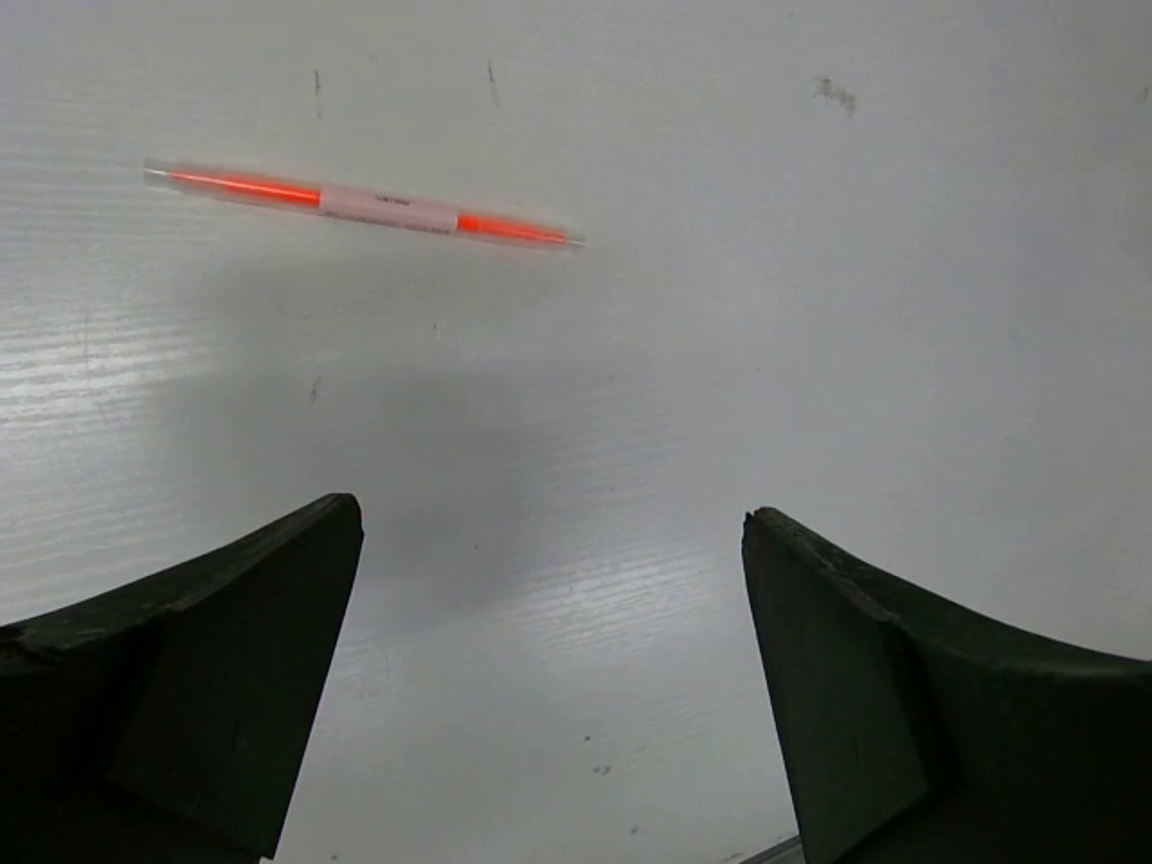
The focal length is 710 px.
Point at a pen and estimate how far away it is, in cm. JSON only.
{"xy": [342, 202], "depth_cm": 24.2}
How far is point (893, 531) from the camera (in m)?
0.388
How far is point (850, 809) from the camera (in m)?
0.091
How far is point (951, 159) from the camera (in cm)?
37.4
